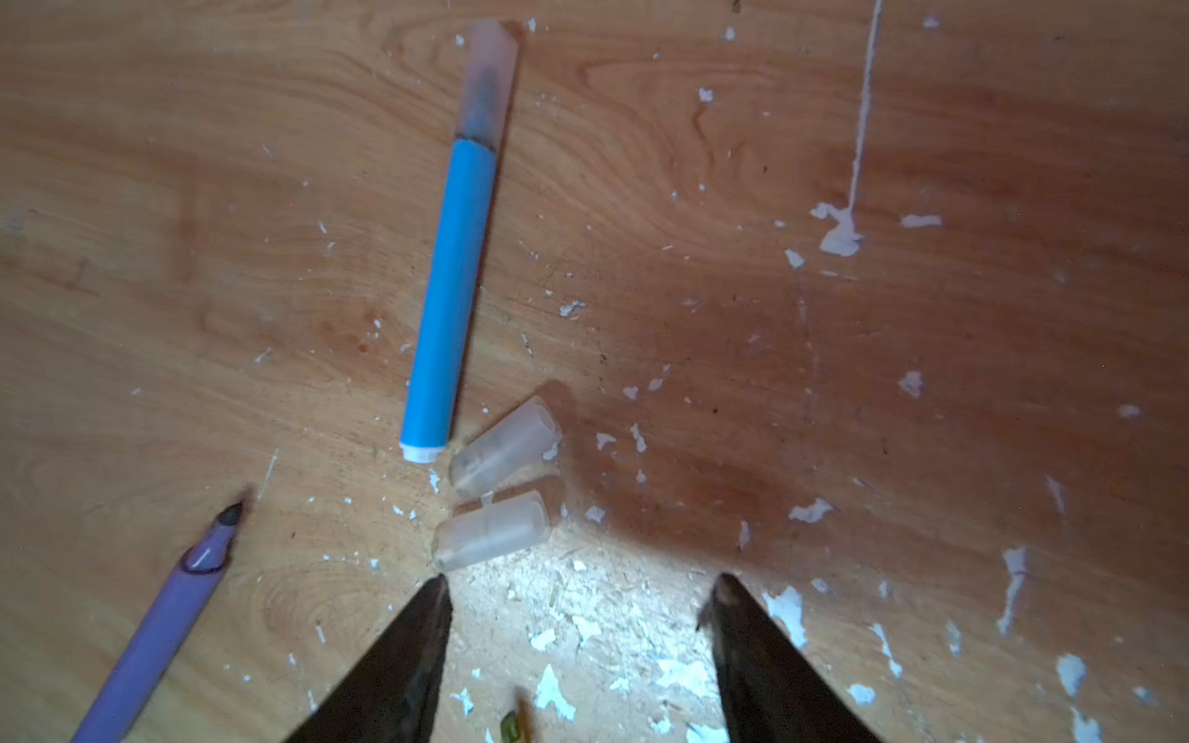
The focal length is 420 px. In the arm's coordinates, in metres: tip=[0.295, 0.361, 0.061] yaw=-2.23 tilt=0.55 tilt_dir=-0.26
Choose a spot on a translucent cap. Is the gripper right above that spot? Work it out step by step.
Translucent cap: pixel (493, 44)
Where the gripper would land: (607, 529)
Offset right in the image ≈ -0.034 m
Offset up in the image ≈ 0.148 m
Image right, in the arm's axes = (cos(yaw), sin(yaw)) = (cos(-2.23), sin(-2.23)) = (-0.612, -0.790)
Image up, in the arm's axes = (-sin(yaw), cos(yaw)) = (0.790, -0.612)
Move = offset right × image right + offset up × image up = -0.034 × (-0.612, -0.790) + 0.148 × (0.790, -0.612) = (0.138, -0.064) m
New position = tip + move = (0.295, 0.361) + (0.138, -0.064) = (0.433, 0.297) m
Distance to move = √(0.138² + (-0.064)²) = 0.152 m
Lined up (within 0.02 m)? 0.152 ≥ 0.02, so no
